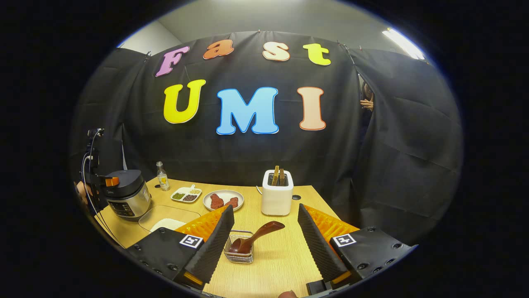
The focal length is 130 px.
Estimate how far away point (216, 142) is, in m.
0.783
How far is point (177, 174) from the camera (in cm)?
80.5
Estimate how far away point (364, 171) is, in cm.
62.9
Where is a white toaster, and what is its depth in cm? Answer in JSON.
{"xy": [277, 198], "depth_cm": 44.3}
